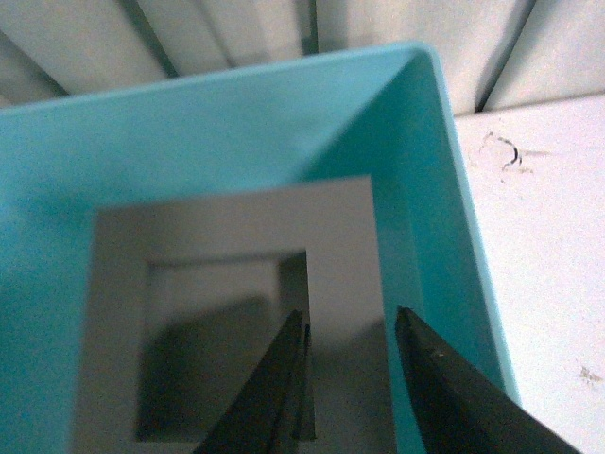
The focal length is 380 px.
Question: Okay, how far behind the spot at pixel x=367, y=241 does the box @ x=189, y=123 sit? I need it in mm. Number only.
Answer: 103

